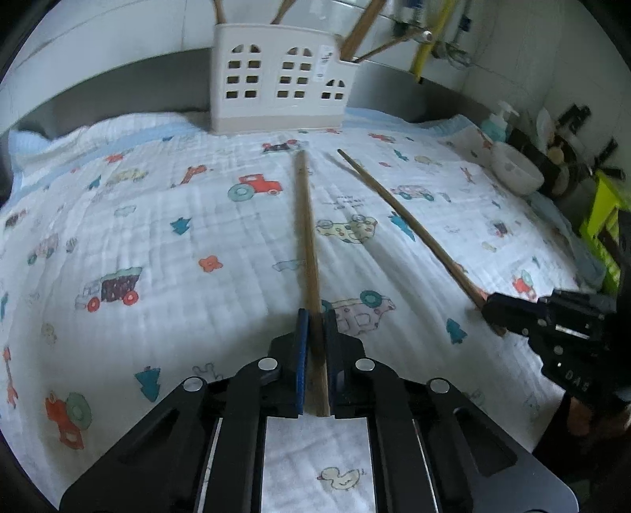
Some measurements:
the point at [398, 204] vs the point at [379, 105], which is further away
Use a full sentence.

Measured from the camera, the farther of the point at [398, 204] and the point at [379, 105] is the point at [379, 105].

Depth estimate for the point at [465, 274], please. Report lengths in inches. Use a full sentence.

From where the picture was taken, the point at [465, 274] is about 6.8 inches away.

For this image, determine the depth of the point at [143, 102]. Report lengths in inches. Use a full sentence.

From the lens, the point at [143, 102] is about 9.0 inches away.

